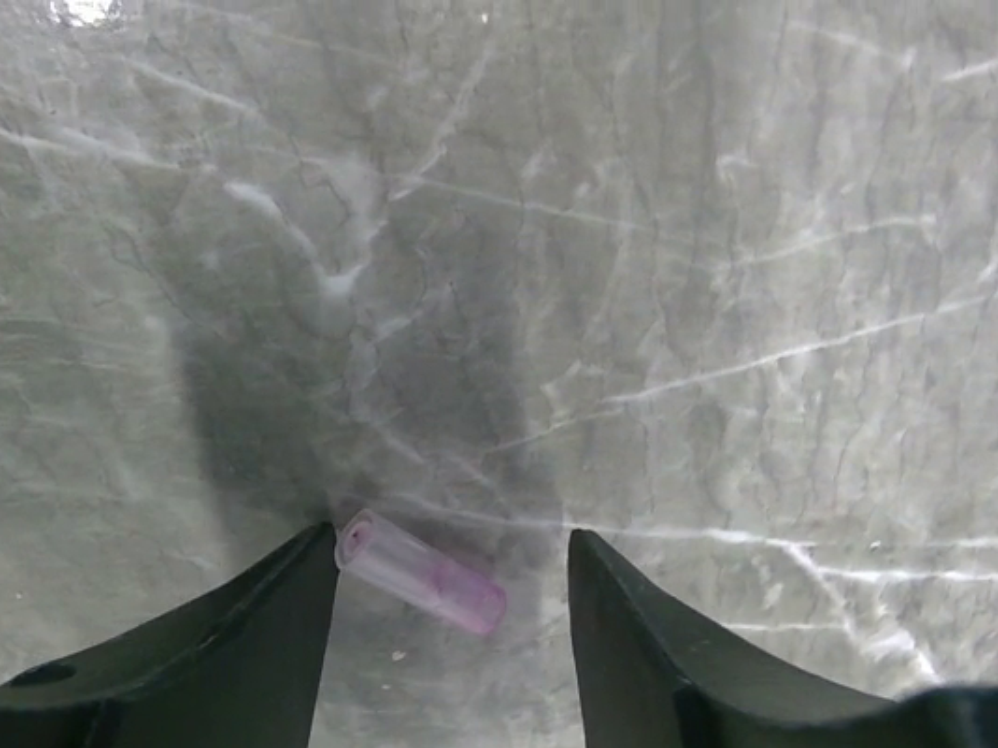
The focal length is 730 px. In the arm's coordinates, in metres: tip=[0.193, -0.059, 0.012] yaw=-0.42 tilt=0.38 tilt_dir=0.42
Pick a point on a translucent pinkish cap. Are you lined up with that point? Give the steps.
Translucent pinkish cap: at (380, 552)
Spot straight below the gripper: (443, 519)
Offset right in the picture ≈ -0.015 m
Offset up in the picture ≈ -0.003 m
Picture right, in the arm's axes = (cos(yaw), sin(yaw)) = (cos(-0.42), sin(-0.42)) = (0.913, -0.408)
Picture up, in the arm's axes = (-sin(yaw), cos(yaw)) = (0.408, 0.913)
Move = offset right × picture right + offset up × picture up = -0.015 × (0.913, -0.408) + (-0.003) × (0.408, 0.913) = (-0.015, 0.003) m
Target = tip + move = (0.193, -0.059) + (-0.015, 0.003) = (0.178, -0.056) m
Distance to move = √((-0.015)² + 0.003²) = 0.015 m
Lined up (within 0.02 m)? 0.015 < 0.02, so yes
